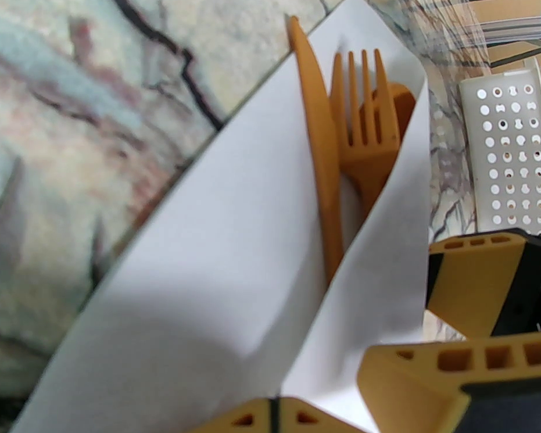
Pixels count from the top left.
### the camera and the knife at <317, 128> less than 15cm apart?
Yes

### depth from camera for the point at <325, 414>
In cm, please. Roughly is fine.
8

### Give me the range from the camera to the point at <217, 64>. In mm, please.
91

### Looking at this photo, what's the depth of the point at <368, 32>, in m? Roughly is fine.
0.16

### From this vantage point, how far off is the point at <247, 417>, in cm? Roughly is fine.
8

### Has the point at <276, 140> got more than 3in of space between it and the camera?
Yes

